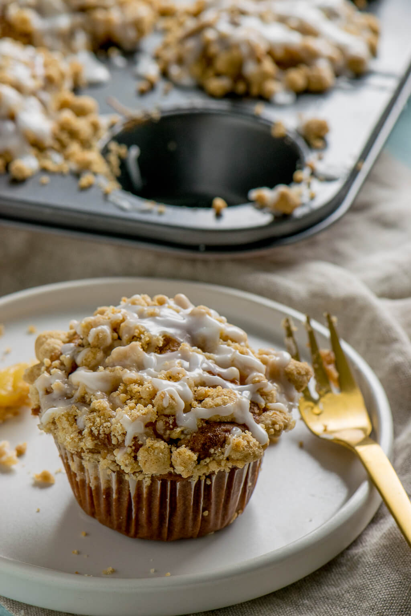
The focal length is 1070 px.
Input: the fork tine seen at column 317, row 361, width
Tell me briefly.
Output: Looks like 0.3 cm.
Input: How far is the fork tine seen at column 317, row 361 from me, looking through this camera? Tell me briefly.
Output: Roughly 32.5 cm.
